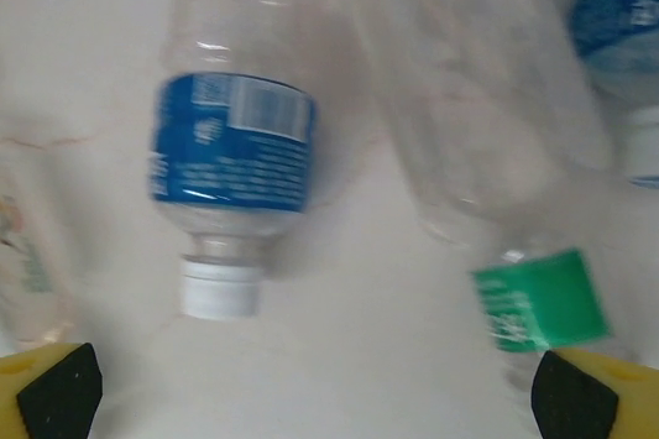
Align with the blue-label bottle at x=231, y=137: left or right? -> left
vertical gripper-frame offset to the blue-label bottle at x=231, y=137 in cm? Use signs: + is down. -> -1.4
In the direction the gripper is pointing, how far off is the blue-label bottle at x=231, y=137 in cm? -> 8.9
